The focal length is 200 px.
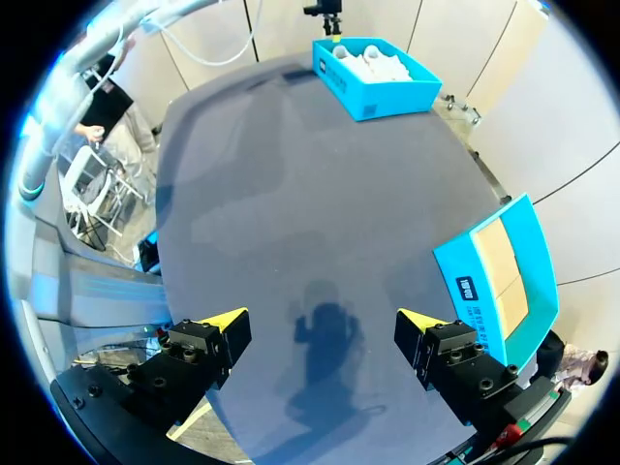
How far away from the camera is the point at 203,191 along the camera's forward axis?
1.508ft

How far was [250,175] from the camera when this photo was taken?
18.48 inches

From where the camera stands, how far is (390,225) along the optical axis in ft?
1.444

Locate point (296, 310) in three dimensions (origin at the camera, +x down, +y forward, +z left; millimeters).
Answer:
(146, 392, 54)

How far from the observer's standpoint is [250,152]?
19.25 inches

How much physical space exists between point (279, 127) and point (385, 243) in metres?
0.427

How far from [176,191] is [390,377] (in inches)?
28.48

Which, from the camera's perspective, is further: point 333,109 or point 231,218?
point 333,109

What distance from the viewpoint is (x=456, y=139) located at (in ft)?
1.716

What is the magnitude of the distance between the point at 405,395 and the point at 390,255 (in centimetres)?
33.9

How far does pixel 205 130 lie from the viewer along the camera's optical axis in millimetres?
520

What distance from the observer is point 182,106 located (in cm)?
57.2

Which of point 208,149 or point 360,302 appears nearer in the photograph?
point 360,302

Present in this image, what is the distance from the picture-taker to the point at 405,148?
498 millimetres

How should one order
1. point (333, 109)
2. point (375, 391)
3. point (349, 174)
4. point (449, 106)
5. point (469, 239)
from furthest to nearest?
point (449, 106), point (333, 109), point (349, 174), point (375, 391), point (469, 239)

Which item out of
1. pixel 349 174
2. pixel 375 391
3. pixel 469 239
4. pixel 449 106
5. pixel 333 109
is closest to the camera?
pixel 469 239

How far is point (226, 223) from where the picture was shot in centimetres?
43.7

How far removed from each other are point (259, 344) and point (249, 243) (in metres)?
0.219

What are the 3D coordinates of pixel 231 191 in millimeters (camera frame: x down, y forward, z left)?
(-116, 459, 229)

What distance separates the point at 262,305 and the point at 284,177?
11.64 inches

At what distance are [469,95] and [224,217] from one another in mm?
2628

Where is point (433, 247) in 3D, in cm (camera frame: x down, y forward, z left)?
(2.2, 42.8, -25.6)

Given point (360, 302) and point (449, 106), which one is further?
point (449, 106)
